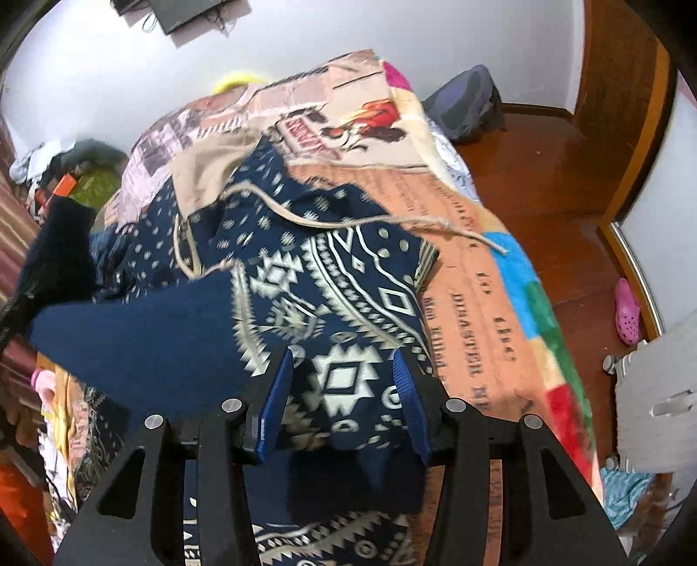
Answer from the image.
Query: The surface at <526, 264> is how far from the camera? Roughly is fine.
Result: It's about 8 inches away.
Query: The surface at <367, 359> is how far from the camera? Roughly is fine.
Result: It's about 5 inches away.
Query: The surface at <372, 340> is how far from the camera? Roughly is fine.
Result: It's about 5 inches away.
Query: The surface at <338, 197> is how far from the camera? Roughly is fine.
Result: It's about 8 inches away.
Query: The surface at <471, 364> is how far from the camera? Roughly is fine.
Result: It's about 6 inches away.
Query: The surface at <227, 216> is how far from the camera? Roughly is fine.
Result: It's about 10 inches away.
